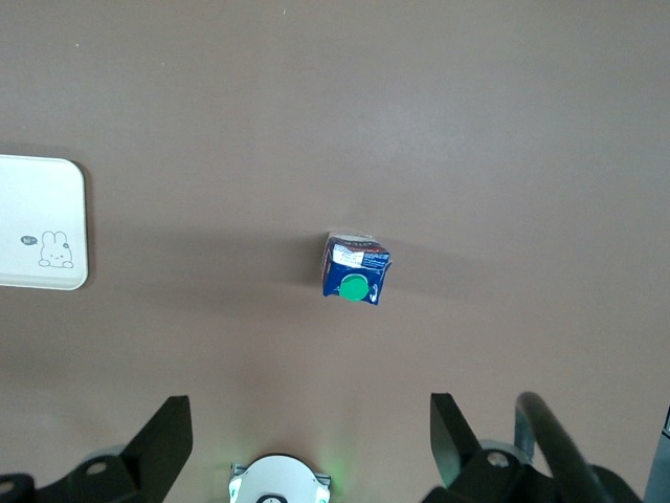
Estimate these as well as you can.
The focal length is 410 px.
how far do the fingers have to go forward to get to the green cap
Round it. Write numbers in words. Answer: Thirty centimetres
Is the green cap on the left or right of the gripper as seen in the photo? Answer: Right
